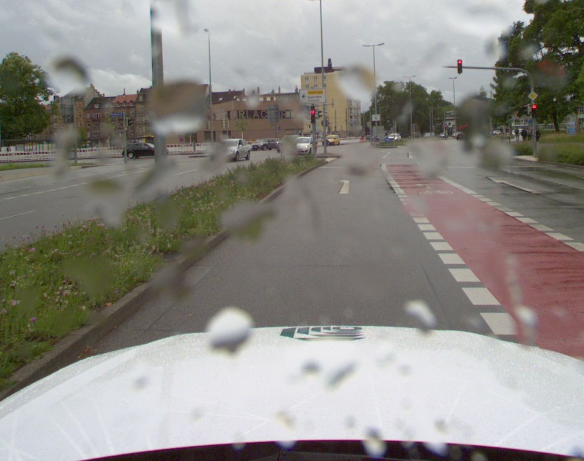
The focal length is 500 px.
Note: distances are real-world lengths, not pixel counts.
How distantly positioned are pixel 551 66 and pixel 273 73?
40337 millimetres

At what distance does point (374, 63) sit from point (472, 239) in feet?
176

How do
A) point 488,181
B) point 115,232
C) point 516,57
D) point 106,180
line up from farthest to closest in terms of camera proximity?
point 516,57 > point 106,180 > point 488,181 > point 115,232

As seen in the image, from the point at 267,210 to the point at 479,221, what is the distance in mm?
4181

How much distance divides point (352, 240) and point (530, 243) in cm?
246

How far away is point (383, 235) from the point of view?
7630mm

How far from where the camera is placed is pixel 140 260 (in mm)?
5237

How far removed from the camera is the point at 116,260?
5010 millimetres

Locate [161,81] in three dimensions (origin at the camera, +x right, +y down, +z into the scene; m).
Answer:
(-2.13, -2.42, 8.01)

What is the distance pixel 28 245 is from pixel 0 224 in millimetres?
4269

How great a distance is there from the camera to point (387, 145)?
65.2m

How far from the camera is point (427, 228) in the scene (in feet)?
26.6

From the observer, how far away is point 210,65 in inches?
1948

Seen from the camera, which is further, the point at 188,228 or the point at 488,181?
the point at 488,181

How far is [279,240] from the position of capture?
7.48 metres

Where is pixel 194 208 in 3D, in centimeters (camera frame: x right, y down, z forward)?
(-170, -41, 893)

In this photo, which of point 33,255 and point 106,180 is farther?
point 106,180

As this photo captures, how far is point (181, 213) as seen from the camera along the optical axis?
8.30 m

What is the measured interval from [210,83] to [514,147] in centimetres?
3058

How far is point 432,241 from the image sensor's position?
23.1 ft

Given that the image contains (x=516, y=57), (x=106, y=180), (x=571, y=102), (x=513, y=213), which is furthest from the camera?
(x=516, y=57)

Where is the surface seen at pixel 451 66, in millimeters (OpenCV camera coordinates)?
(9654, -9698, 28472)

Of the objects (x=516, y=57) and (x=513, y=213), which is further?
(x=516, y=57)
